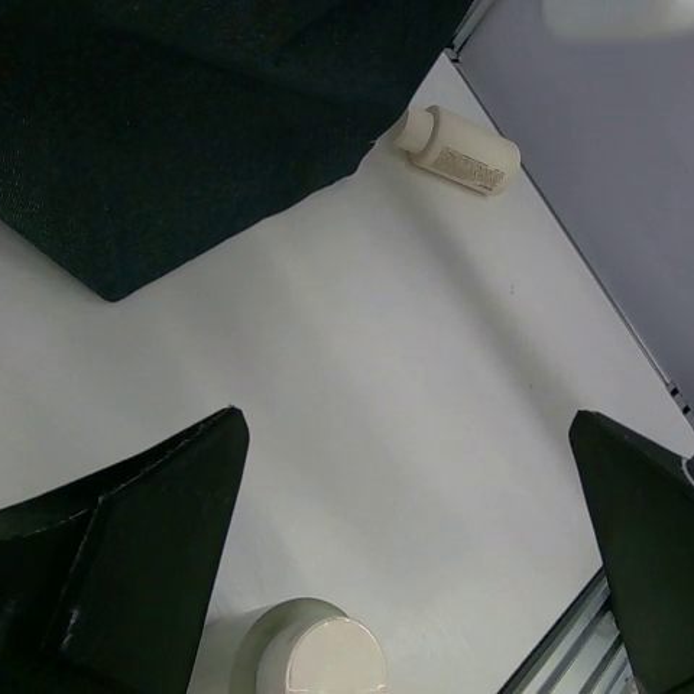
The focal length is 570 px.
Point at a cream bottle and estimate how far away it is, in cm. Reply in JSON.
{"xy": [440, 140], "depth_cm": 62.8}
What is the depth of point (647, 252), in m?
0.812
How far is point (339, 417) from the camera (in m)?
0.468
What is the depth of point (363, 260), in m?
0.561
